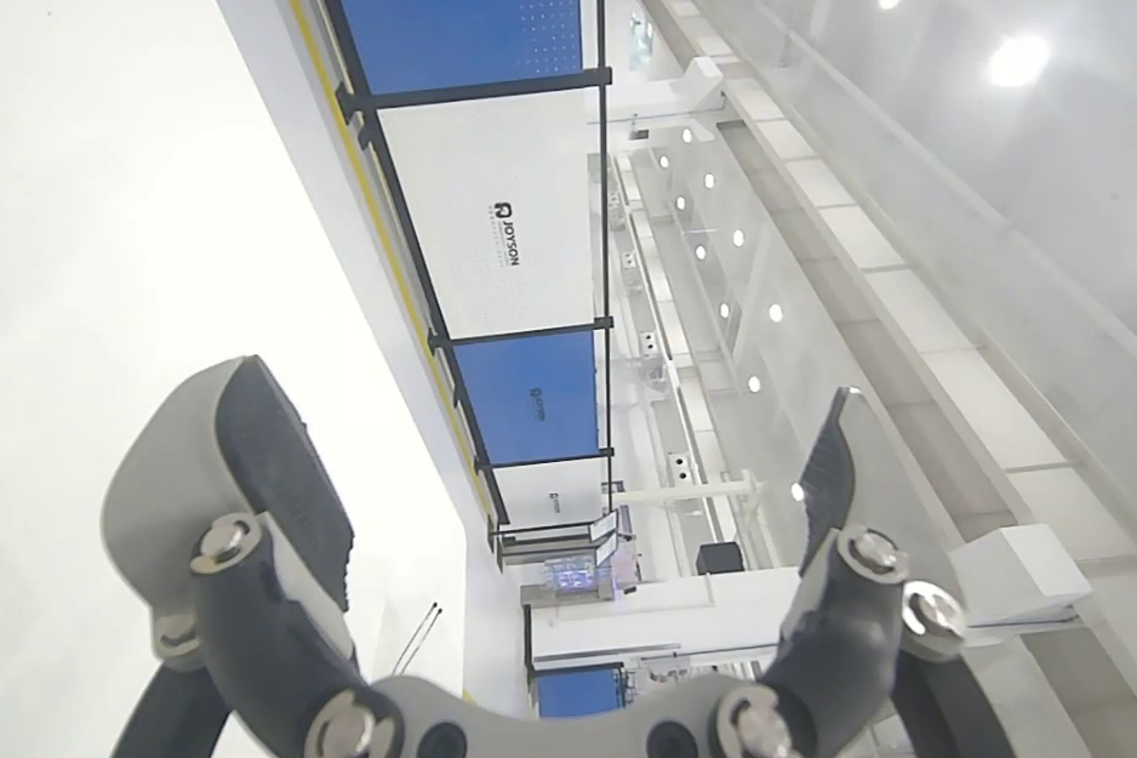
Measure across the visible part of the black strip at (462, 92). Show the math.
Actual size ≈ 106.0 cm
Edges: (353, 105), (613, 75)
Apparent size = sqrt((613 - 353)^2 + (105 - 75)^2) = 262 px
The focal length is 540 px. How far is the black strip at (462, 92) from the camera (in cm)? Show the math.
Distance = focal length * actual size / apparent size = 540 * 106.0 / 262 = 218.5 cm
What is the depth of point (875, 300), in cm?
479.5
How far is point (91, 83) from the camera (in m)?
0.26
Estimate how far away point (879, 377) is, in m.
5.02
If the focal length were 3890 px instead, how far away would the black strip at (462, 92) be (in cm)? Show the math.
Distance = focal length * actual size / apparent size = 3890 * 106.0 / 262 = 1573.8 cm
